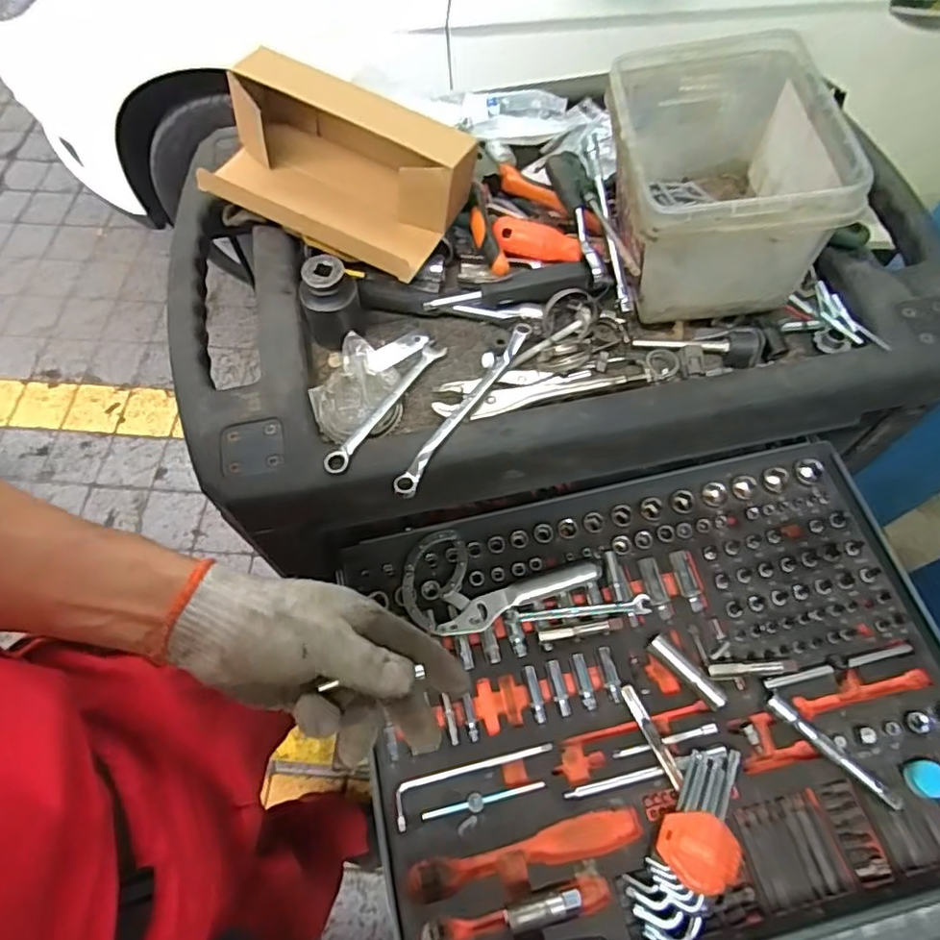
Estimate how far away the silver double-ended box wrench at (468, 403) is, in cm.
50.5
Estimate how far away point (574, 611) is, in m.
0.590
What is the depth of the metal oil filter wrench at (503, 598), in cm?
60.6
